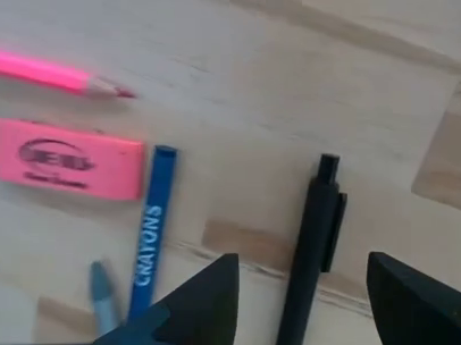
> Which half of the photo would a careless crop have to discard to lose the grey crayon at column 101, row 294, right or left?
left
> If air were blown at the blue crayon at column 150, row 232 from the photo's middle outward, which way would the blue crayon at column 150, row 232 be pushed, right or left?
left
> Turn this picture through a half turn: is the pink eraser at column 67, row 153 then on the left or right of it?
right
> If the grey crayon at column 101, row 294 were nudged slightly to the right from the camera's view, would the grey crayon at column 101, row 294 and the pink pencil at column 6, row 61 end up closer together or further apart?
further apart
> Suppose a toy car drives from the pink eraser at column 67, row 153 straight to the photo's left side. Does it have to cross the middle of the photo?
no
> When the black pen at column 306, row 267 is dragged toward the photo's centre, which side of it trails, left or right?
right
